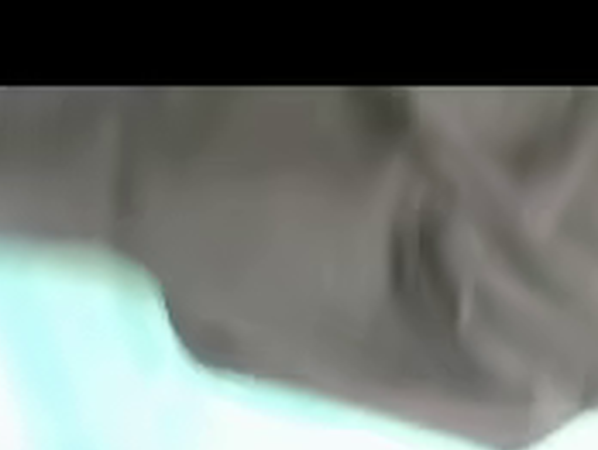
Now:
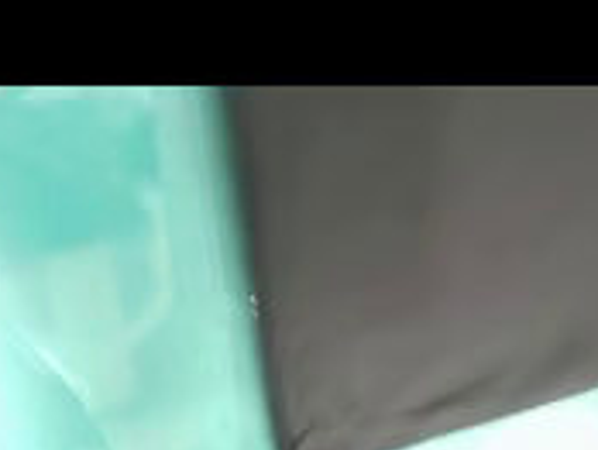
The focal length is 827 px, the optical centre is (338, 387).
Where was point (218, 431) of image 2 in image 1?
out of view
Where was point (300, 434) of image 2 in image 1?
out of view
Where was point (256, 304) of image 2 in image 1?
out of view
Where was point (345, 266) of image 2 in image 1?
out of view
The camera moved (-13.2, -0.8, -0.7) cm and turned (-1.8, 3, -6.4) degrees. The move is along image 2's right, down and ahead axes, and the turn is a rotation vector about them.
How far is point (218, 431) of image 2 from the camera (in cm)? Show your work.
In image 1: out of view, so can't triangulate
Depth: about 26.4 cm
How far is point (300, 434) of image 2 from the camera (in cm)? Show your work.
In image 1: out of view, so can't triangulate
Depth: about 27.6 cm
